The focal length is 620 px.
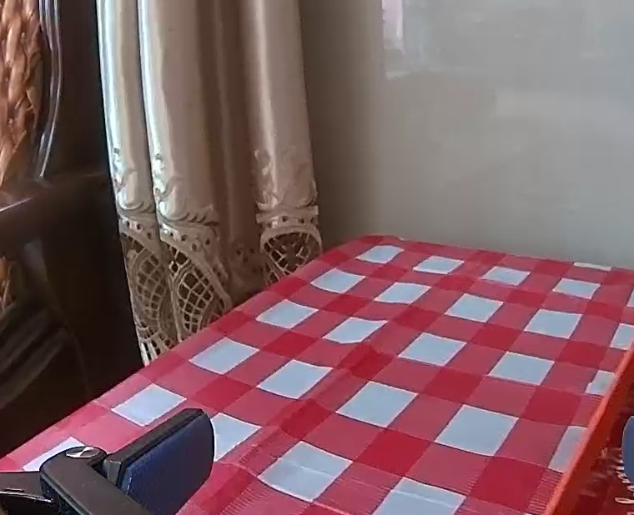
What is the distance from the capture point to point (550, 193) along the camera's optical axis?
0.504 meters

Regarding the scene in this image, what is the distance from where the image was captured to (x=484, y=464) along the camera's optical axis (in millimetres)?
258

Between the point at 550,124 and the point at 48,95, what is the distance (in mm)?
528

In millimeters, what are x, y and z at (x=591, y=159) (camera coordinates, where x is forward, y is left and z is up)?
(473, -223, 82)

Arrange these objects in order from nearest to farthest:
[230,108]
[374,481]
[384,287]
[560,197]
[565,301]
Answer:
[374,481] → [565,301] → [384,287] → [560,197] → [230,108]

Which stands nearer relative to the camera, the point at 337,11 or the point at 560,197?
the point at 560,197

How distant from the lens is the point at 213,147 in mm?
561

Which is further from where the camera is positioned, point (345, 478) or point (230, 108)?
point (230, 108)

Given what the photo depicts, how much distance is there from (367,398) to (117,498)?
0.804 ft

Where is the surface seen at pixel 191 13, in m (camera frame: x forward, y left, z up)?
(0.511, 0.115, 0.211)

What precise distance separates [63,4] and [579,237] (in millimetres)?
579

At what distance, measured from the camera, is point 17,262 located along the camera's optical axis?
65.2 cm

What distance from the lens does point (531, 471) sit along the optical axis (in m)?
0.247

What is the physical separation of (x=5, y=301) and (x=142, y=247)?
22.4 cm

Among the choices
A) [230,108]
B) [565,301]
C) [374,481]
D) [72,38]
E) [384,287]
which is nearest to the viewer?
[374,481]

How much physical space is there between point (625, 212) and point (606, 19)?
160mm

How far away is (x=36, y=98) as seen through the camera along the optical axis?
641 millimetres

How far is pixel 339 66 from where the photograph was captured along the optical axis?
23.25 inches

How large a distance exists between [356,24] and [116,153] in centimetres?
25.5

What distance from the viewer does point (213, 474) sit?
270 millimetres

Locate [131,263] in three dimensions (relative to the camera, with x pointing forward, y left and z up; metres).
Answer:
(0.589, 0.181, -0.006)

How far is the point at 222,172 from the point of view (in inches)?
22.42

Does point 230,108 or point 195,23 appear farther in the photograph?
point 230,108
